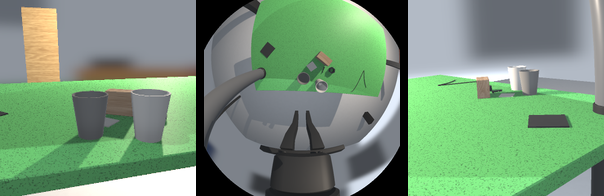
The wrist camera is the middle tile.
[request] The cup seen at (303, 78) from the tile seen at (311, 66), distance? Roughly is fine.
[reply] Around 96 millimeters.
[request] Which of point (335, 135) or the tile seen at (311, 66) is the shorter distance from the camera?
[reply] The tile seen at (311, 66).
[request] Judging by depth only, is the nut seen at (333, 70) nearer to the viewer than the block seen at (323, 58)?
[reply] Nope.
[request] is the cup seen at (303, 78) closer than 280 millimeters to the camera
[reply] Nope.
